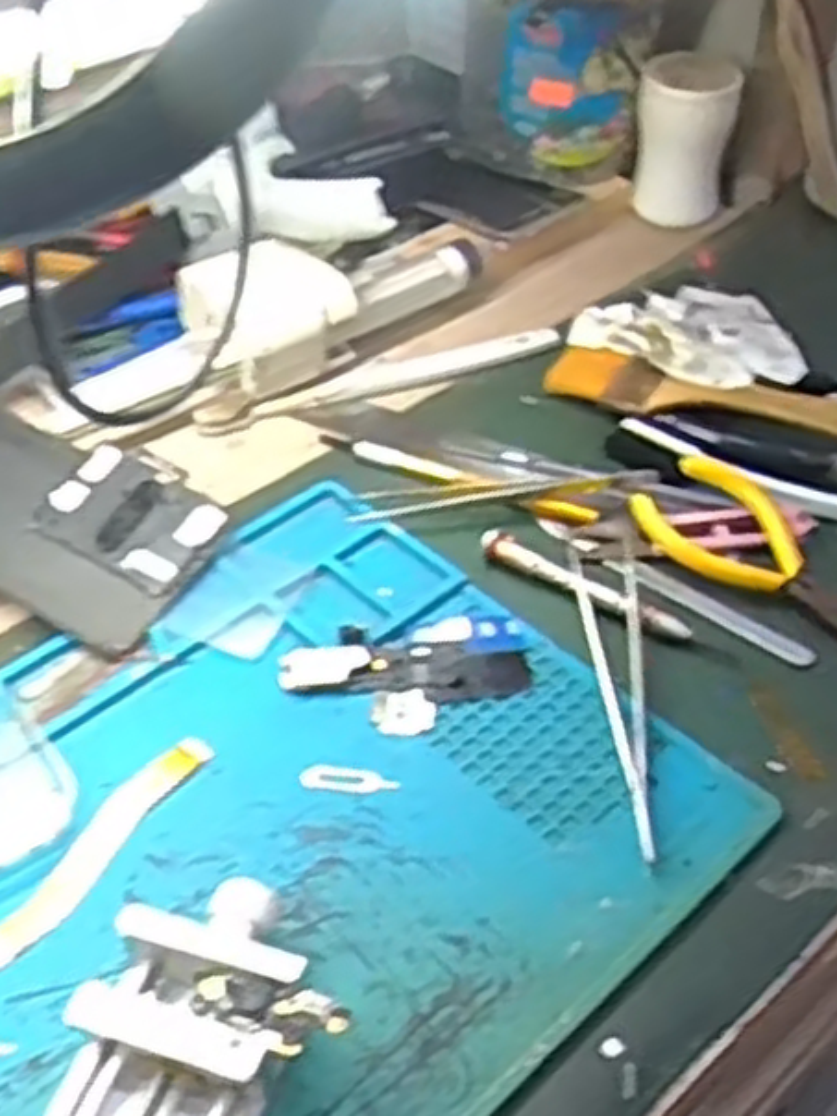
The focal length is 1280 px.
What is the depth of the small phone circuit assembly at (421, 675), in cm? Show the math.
Opposite edges: (282, 689), (529, 664)
Real size parallel to the image plane ≈ 9.5 cm
Apparent size = sqrt((529 - 282)^2 + (689 - 664)^2) = 248 px
Distance from the camera = focal length * real size / apparent size = 1280 * 9.5 / 248 = 49.0 cm
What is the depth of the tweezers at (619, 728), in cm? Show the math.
Opposite edges: (578, 545), (641, 857)
Real size parallel to the image plane ≈ 12.1 cm
Apparent size = sqrt((641 - 578)^2 + (857 - 545)^2) = 318 px
Distance from the camera = focal length * real size / apparent size = 1280 * 12.1 / 318 = 48.7 cm
